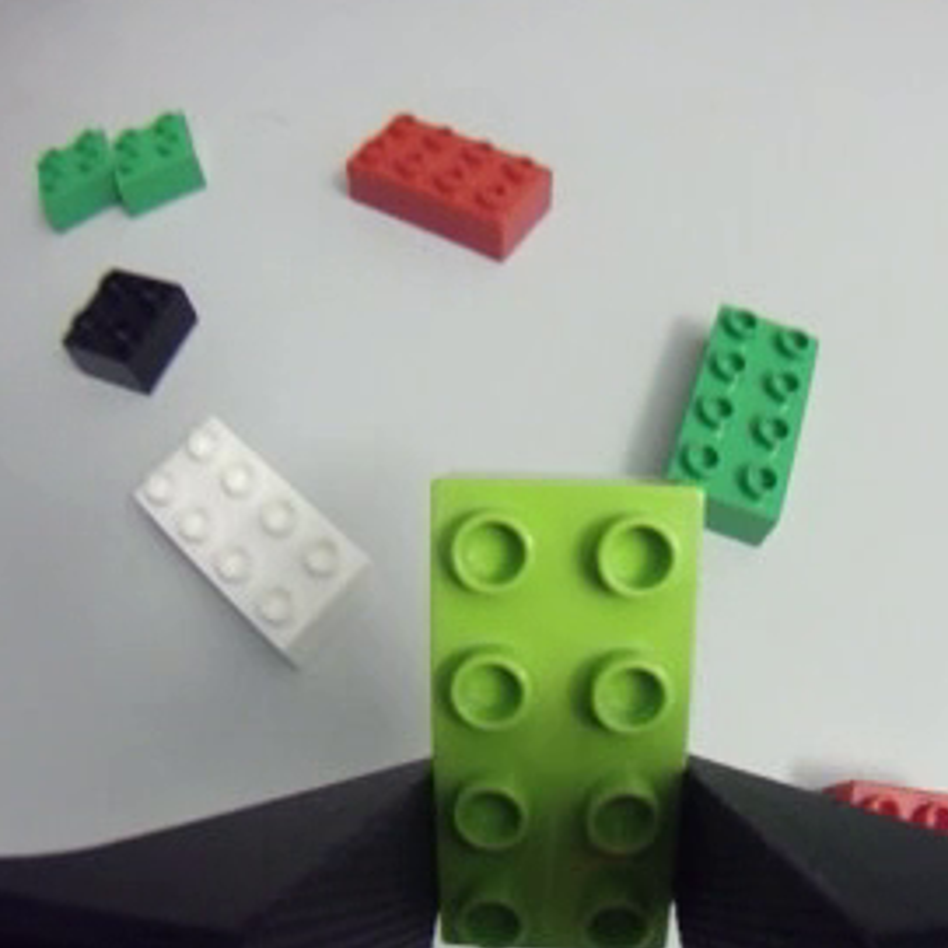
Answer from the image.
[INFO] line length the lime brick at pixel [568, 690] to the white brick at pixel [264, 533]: 12.0 centimeters
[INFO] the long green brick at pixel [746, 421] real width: 3.1 centimeters
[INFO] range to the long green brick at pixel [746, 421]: 20.7 centimeters
